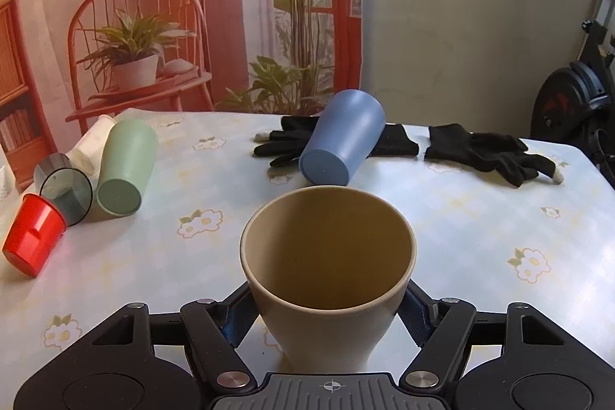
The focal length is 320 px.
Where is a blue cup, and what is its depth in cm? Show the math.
Position in the image: (351, 124)
Edges: (317, 122), (367, 156)
Apparent size = √((367 − 317)² + (156 − 122)²) = 60 px
Real size ≈ 6.1 cm
Depth = focal length × real size / apparent size = 320 × 6.1 / 60 = 32.5 cm
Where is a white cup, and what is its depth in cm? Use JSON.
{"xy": [86, 153], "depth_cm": 32.4}
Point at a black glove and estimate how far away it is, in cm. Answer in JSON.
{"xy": [482, 151], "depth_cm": 36.0}
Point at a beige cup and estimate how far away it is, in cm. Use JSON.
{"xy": [327, 256], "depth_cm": 14.6}
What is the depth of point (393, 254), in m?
0.122
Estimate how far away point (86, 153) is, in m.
0.324
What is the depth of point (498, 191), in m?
0.319
